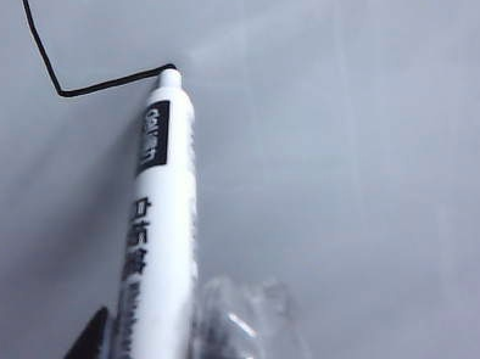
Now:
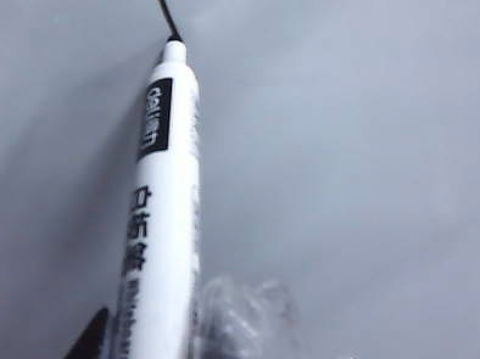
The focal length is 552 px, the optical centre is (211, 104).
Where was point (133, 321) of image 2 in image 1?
on the gripper
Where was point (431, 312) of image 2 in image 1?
out of view
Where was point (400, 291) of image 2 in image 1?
out of view
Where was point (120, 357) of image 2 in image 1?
on the gripper
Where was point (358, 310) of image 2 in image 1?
out of view
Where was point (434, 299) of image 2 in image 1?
out of view
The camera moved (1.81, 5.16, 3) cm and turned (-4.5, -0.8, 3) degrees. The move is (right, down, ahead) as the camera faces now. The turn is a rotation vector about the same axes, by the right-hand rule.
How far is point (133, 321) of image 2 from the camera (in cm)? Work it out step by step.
Same point in image 1: it moves with the camera, so can't triangulate
Estimated depth ≈ 9.2 cm
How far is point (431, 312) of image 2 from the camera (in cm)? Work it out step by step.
Same point in image 1: out of view, so can't triangulate
Estimated depth ≈ 21.1 cm
